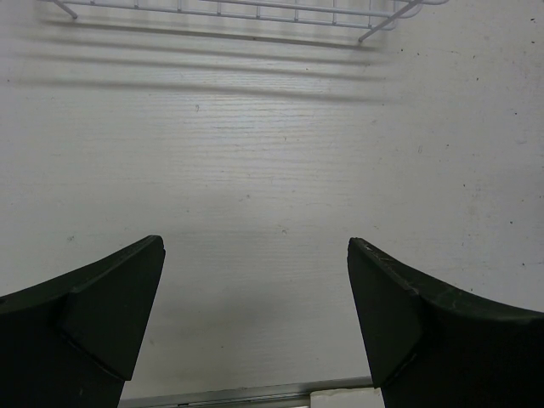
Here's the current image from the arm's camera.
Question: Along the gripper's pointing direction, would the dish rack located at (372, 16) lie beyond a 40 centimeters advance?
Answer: No

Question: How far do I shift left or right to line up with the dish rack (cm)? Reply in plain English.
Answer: Estimate: 9.6 centimeters right.

